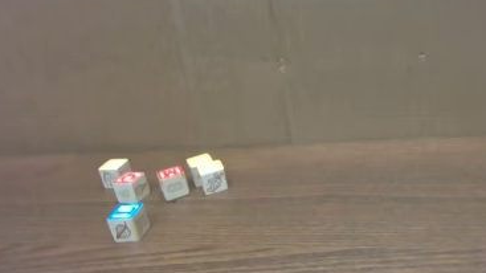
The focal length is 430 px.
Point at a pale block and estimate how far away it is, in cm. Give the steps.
Location: (131, 187)
Edge pixels: (113, 186), (148, 186)
Size in the image = 148 - 113 = 35 px
Physical size ~ 4.2 cm
Depth = focal length * physical size / size in the image = 430 * 4.2 / 35 = 51.6 cm
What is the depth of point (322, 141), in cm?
64.7
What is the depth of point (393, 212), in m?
0.456
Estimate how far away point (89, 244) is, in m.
0.471
